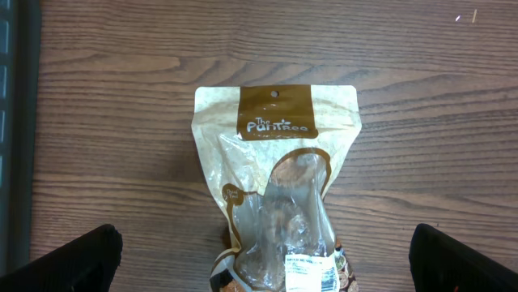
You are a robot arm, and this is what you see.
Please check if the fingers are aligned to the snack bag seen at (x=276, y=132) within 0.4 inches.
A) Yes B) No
B
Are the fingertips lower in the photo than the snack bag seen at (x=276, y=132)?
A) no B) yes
B
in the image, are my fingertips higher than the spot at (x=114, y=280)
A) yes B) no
A
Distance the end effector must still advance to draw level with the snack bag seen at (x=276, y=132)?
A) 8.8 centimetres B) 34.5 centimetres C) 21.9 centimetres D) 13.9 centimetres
D
